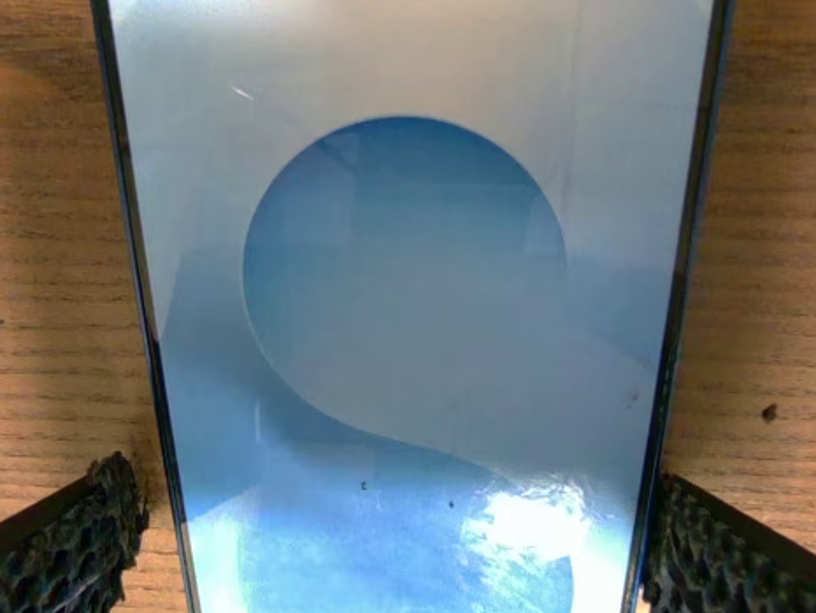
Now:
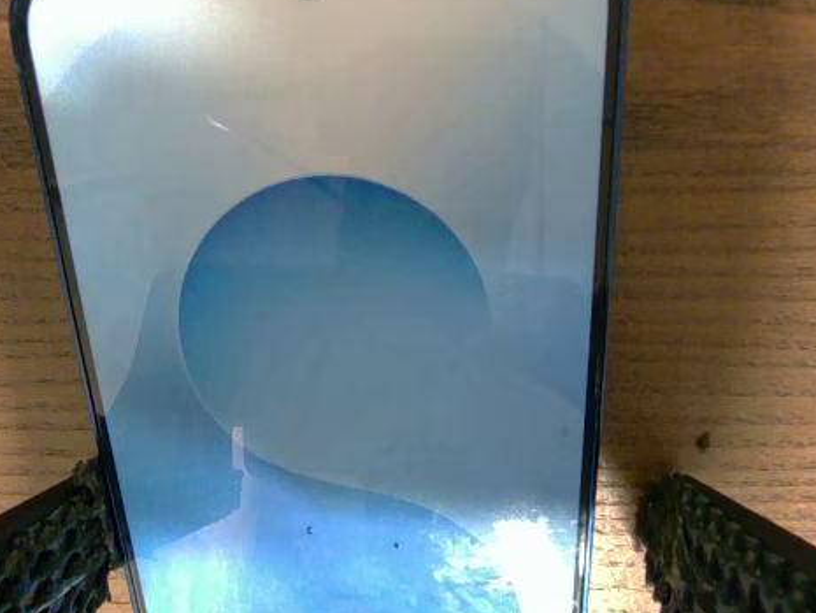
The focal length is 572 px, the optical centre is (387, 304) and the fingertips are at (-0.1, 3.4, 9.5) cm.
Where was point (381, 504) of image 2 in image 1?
[439, 461]
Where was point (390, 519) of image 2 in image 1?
[447, 477]
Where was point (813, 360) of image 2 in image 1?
out of view
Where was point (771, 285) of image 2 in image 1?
out of view
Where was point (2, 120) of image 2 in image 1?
[65, 50]
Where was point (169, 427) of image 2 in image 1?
[227, 374]
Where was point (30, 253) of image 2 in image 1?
[88, 192]
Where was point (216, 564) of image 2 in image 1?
[267, 516]
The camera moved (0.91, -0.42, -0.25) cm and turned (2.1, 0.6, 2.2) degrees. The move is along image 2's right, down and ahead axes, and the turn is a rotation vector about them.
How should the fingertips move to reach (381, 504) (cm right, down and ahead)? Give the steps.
Same point in image 1: (439, 461)
Lens distortion: small
With the camera's turn undone = (439, 461) rotated by (-2.1, -0.6, -2.2) degrees = (440, 482)
Parallax in x = 440 - 381 = 59 px
Pixels from centre = 440 - 387 = 53 px
Depth = (focal length * move right - pixels from centre * move ahead) / parallax = (572 * 0.91 - 53 * (-0.25)) / 59 = (520.52 - (-13.25)) / 59 = 533.77 / 59 = 9.0 cm
Right of the camera = (x - centre x) * depth / focal length = (381 - 387) * 9.0 / 572 = -0.1 cm
Down from the camera = (y - centre y) * depth / focal length = (504 - 304) * 9.0 / 572 = 3.1 cm
From the fingertips = (right, down, depth) - fingertips = (-0.1, 3.1, 9.0) - (-0.1, 3.4, 9.5) = (0.0, -0.3, -0.5) cm
Is that point where the fingertips would close? yes
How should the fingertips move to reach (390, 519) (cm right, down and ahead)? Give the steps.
Same point in image 1: (447, 477)
Lens distortion: small
With the camera's turn undone = (447, 477) rotated by (-2.1, -0.6, -2.2) degrees = (449, 498)
Parallax in x = 449 - 390 = 59 px
Pixels from centre = 449 - 387 = 62 px
Depth = (focal length * move right - pixels from centre * move ahead) / parallax = (572 * 0.91 - 62 * (-0.25)) / 59 = (520.52 - (-15.5)) / 59 = 536.02 / 59 = 9.1 cm
Right of the camera = (x - centre x) * depth / focal length = (390 - 387) * 9.1 / 572 = 0.0 cm
Down from the camera = (y - centre y) * depth / focal length = (519 - 304) * 9.1 / 572 = 3.4 cm
From the fingertips = (right, down, depth) - fingertips = (0.0, 3.4, 9.1) - (-0.1, 3.4, 9.5) = (0.1, 0.0, -0.4) cm
Is that point where the fingertips would close? yes
